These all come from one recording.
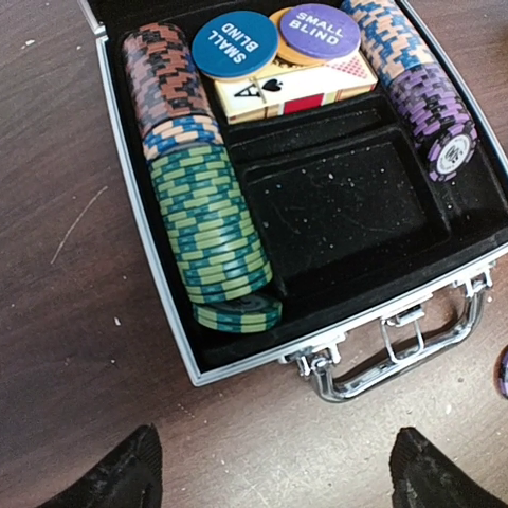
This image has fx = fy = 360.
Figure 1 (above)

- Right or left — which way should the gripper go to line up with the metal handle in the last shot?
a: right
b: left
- a
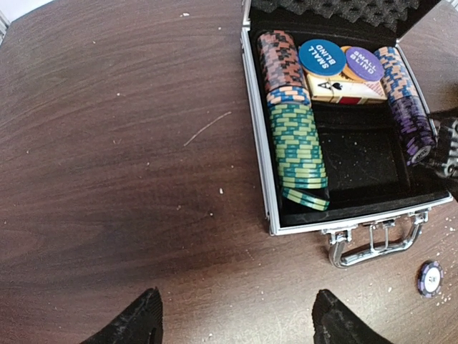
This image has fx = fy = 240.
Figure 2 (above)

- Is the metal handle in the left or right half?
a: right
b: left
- a
